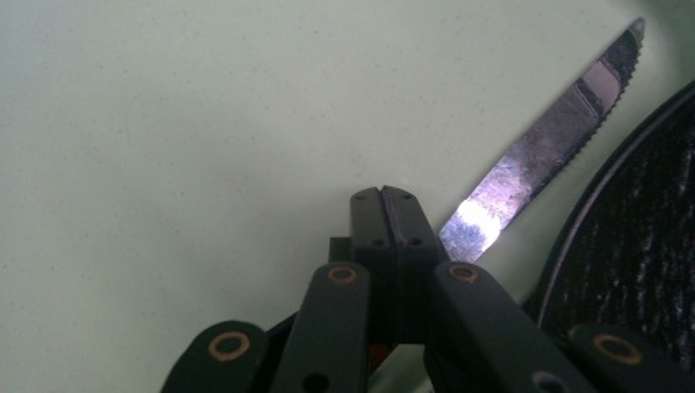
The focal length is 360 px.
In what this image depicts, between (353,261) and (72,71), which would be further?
(72,71)

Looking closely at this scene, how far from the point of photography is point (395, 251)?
7.5 cm

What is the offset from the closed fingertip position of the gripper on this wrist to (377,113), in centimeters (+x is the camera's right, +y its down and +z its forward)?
(0.1, -3.3, 0.4)

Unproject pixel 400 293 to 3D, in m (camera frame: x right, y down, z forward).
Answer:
(0.011, 0.021, 0.076)

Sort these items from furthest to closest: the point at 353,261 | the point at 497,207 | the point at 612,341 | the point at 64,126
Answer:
the point at 64,126
the point at 497,207
the point at 353,261
the point at 612,341

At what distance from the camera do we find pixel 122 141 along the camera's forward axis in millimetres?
126

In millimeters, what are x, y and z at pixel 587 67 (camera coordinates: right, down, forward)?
(74, -39, 108)

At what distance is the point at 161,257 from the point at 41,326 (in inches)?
1.99

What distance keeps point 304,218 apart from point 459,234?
0.162 ft

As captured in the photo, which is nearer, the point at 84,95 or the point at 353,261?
the point at 353,261

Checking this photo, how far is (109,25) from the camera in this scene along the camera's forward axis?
130 millimetres

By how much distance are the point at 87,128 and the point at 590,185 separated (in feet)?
0.53

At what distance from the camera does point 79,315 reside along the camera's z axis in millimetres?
123

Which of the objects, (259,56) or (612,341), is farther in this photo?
(259,56)

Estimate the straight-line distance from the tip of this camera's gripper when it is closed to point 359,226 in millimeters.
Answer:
31

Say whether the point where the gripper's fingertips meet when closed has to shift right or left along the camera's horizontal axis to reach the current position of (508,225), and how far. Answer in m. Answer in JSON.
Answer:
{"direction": "right", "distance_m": 0.041}

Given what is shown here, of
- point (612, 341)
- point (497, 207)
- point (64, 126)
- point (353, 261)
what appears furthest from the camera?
point (64, 126)

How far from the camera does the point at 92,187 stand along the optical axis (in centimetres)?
12.6

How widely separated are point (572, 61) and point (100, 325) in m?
0.18

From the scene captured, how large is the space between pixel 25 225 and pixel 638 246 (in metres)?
0.19

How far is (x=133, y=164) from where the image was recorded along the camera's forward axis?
12.5 centimetres

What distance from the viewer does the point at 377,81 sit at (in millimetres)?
117

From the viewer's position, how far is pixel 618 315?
8.8 centimetres

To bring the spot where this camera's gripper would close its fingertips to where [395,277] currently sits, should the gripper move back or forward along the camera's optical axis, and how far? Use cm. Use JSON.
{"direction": "back", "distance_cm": 3.7}

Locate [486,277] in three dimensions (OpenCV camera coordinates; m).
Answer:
(0.027, 0.016, 0.070)

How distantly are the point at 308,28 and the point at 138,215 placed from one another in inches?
3.44

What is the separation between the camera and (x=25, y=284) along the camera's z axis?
0.415 feet
